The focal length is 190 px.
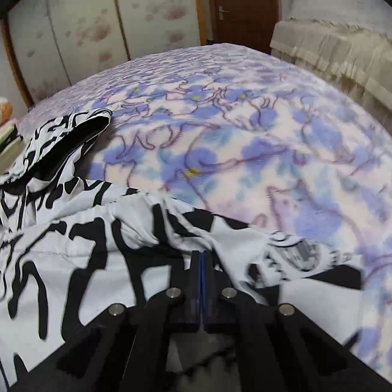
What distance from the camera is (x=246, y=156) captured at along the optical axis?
6.39 inches

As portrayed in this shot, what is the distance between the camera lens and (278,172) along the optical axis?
0.145 metres

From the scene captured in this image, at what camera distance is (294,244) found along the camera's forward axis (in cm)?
10.1

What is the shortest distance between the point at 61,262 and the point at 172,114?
0.222 m

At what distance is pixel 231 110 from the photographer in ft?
0.740

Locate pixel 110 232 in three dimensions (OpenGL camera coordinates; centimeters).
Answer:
(-6.3, -2.6, -12.3)

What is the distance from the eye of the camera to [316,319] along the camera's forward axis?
68 mm

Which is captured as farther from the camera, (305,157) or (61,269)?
(305,157)

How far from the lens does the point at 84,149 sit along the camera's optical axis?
182 mm

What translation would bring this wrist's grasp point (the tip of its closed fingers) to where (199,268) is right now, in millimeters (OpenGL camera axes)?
(-5, 6, 32)

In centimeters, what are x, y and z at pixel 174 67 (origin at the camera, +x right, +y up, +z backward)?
(-6.9, 39.0, -46.1)

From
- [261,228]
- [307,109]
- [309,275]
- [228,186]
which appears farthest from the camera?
[307,109]

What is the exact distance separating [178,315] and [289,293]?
6.4 centimetres

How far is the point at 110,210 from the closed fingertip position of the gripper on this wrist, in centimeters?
8.0

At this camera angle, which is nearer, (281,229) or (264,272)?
(264,272)

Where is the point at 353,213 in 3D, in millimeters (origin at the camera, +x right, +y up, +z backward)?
(128, -12, -110)

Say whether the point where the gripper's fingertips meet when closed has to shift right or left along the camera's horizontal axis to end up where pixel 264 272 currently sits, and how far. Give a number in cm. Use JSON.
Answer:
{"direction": "right", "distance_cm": 3.4}

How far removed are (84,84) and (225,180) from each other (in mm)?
1036

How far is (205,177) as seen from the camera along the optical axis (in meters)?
0.155

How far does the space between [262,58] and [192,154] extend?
510 millimetres

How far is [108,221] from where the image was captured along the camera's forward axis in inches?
5.07

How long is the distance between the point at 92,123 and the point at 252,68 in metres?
0.376

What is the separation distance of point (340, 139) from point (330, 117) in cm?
5.5

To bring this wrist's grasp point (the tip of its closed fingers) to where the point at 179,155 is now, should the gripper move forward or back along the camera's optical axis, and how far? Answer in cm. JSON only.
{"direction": "forward", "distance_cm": 5.0}

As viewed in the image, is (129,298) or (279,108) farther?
(279,108)

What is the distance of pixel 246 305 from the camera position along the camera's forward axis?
0.214ft

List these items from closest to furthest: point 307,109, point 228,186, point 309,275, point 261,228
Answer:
1. point 309,275
2. point 261,228
3. point 228,186
4. point 307,109
